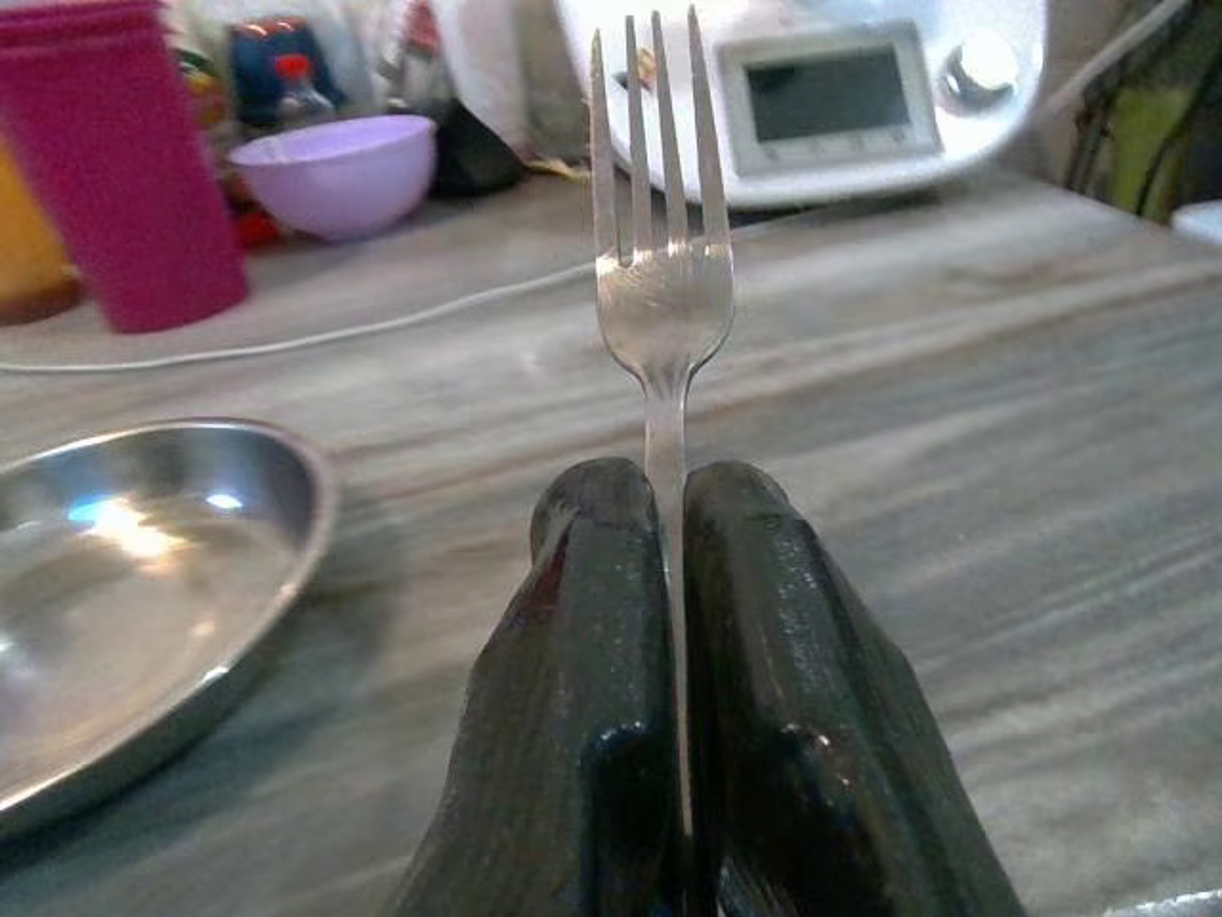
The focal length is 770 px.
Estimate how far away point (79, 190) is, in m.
0.391
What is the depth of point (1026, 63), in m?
0.433
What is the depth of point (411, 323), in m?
0.392
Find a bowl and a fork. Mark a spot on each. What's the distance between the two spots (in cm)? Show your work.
Bowl: pixel (340, 180), depth ≈ 49.7 cm
Fork: pixel (669, 291), depth ≈ 12.7 cm
Difference in the image plane ≈ 23.6 cm
Depth difference = 49.7 - 12.7 = 37.0 cm
Distance = √(difference in the image plane² + depth difference²) = √(23.6² + 37.0²) = 43.9 cm
